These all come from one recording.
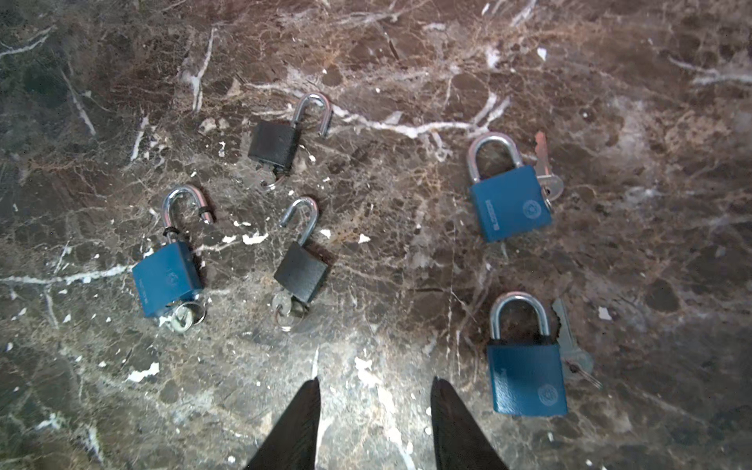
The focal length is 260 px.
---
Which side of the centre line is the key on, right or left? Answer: right
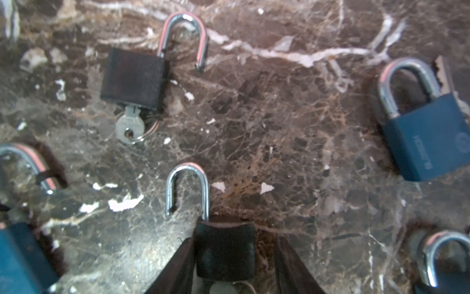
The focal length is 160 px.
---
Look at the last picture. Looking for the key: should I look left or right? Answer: left
